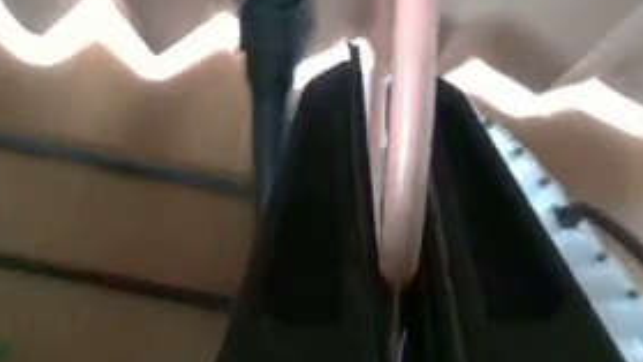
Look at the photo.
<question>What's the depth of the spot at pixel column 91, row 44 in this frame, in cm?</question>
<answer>102.1</answer>
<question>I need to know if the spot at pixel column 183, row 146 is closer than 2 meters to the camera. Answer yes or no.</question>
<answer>Yes.</answer>
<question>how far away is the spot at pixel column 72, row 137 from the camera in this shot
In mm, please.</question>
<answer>1002</answer>
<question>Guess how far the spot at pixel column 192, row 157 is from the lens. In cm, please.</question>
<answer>101.7</answer>
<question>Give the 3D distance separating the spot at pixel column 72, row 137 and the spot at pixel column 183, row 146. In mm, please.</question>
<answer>148</answer>
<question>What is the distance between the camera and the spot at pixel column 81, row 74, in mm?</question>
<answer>1016</answer>
